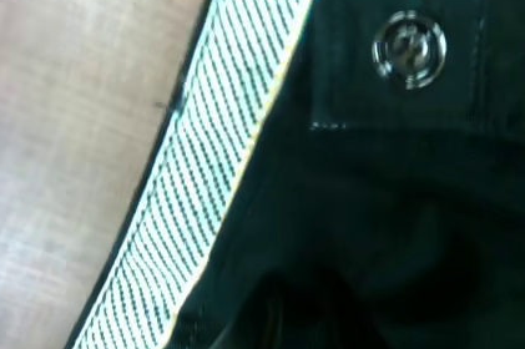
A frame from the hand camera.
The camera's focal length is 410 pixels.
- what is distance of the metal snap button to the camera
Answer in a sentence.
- Along the camera's viewing axis, the metal snap button is 9.0 centimetres out.
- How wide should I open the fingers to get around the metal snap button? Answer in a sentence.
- The metal snap button measures 1.6 centimetres across.
